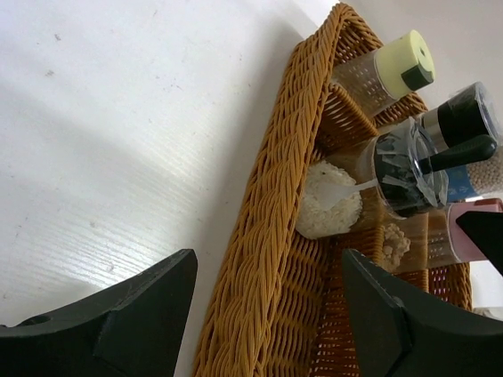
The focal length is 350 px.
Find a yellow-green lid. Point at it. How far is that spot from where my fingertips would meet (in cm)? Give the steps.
Where the fingertips would meet: at (267, 257), depth ≈ 14.9 cm
Yellow-green lid: at (404, 61), depth ≈ 28.0 cm
Ahead = object depth − fingertip depth = 28.0 − 14.9 = 13.1 cm
Right of the fingertips ≈ 10.7 cm
Down from the fingertips ≈ -14.4 cm
Distance = √(ahead² + right² + down²) = √(13.1² + 10.7² + (-14.4)²) = 22.2 cm
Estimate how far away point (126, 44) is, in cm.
22.6
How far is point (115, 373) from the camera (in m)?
0.08
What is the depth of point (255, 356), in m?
0.17
